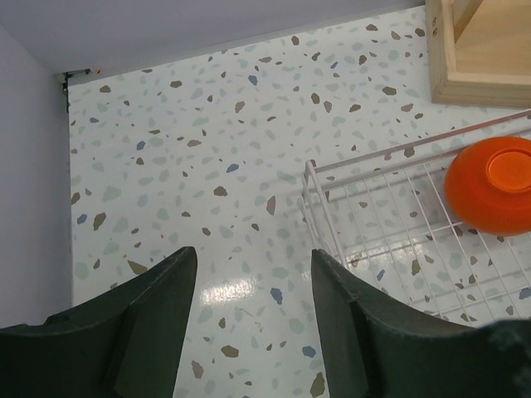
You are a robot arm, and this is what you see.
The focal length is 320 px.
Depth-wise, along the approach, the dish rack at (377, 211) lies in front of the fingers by 0.19 m.
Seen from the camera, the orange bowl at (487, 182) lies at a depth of 0.32 m.
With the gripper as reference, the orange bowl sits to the right.
